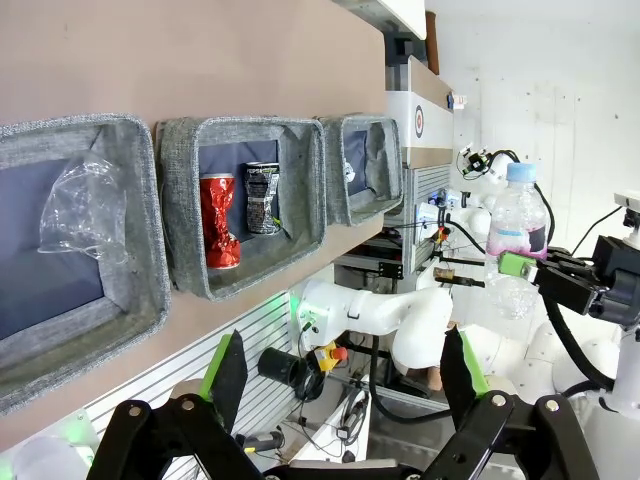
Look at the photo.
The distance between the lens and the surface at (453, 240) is 2.631 m.
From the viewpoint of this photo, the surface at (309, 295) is 0.990 m away.
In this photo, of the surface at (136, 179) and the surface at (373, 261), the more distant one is the surface at (373, 261).
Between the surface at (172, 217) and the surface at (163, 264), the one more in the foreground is the surface at (163, 264).
